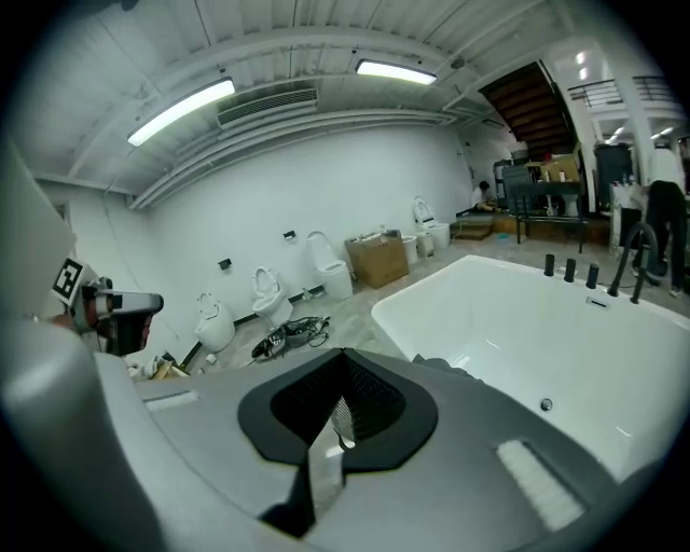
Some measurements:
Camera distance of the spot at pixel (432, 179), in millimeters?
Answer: around 2899 millimeters
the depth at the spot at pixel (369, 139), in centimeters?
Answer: around 241.2 centimeters
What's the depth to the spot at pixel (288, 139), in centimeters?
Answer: around 204.4 centimeters
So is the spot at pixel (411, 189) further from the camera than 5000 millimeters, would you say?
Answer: no
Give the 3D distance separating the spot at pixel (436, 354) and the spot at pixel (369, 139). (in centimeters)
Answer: around 322.9 centimeters
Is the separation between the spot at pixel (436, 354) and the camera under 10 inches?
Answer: no
